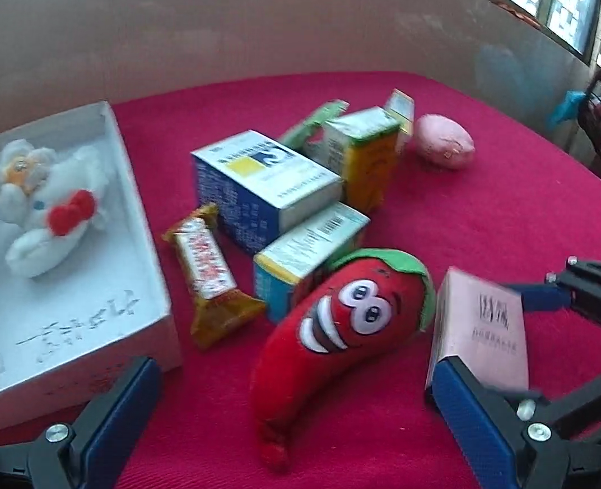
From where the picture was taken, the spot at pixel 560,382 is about 15.5 cm away.
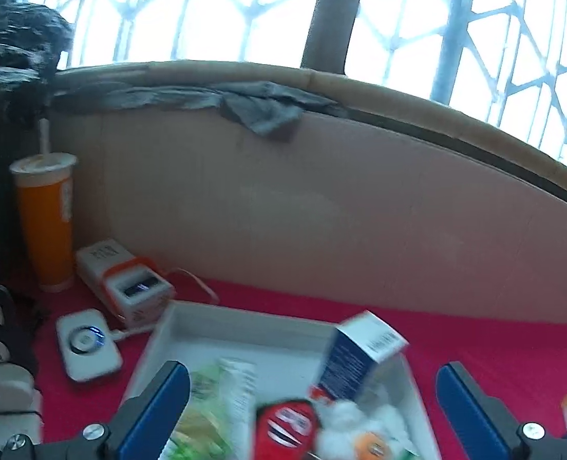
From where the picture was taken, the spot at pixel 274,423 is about 19.1 cm away.
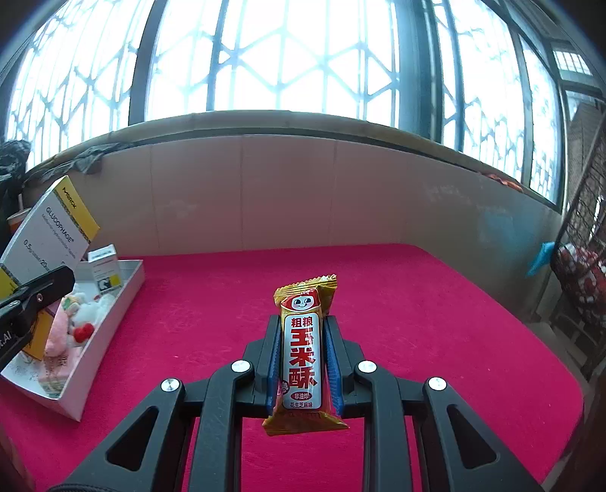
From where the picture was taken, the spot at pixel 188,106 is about 50.9 cm away.
